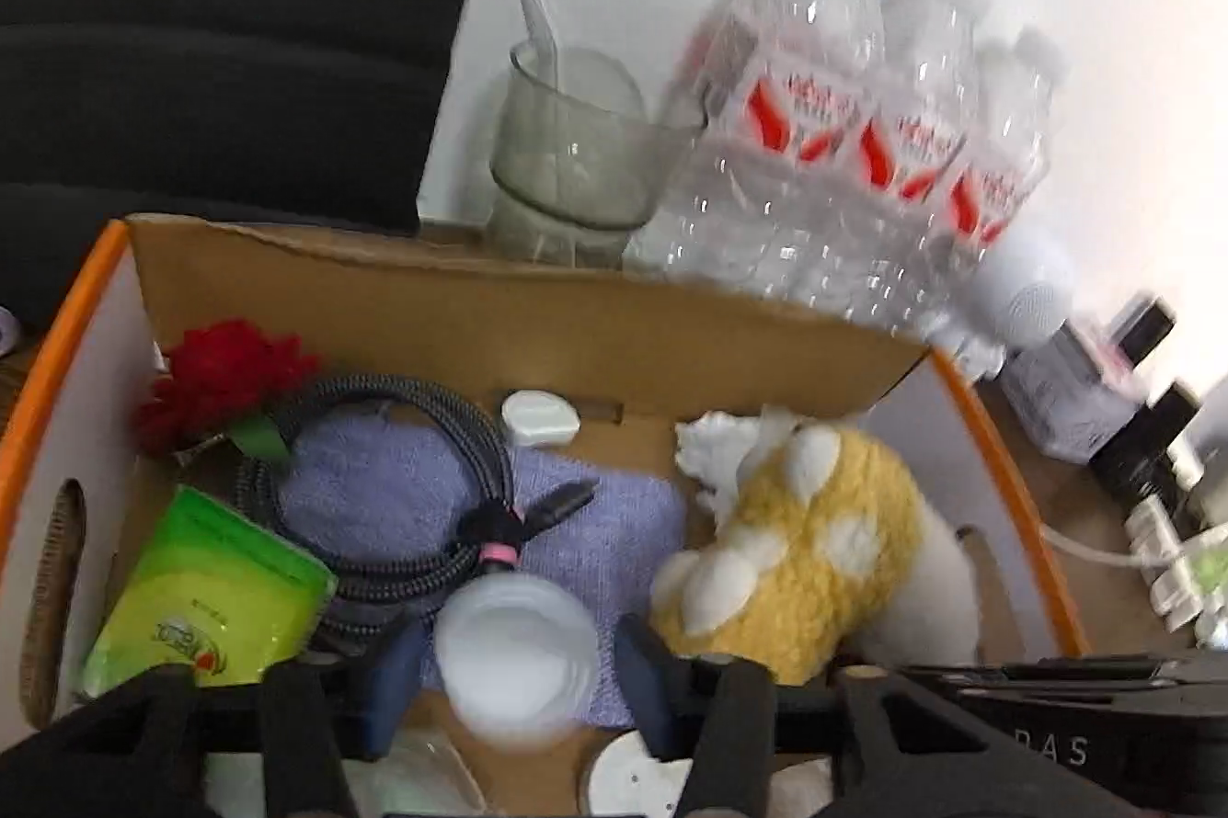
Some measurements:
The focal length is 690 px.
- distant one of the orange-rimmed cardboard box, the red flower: The red flower
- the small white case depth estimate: 10.2 inches
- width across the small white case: 1.2 inches
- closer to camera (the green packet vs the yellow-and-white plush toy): The green packet
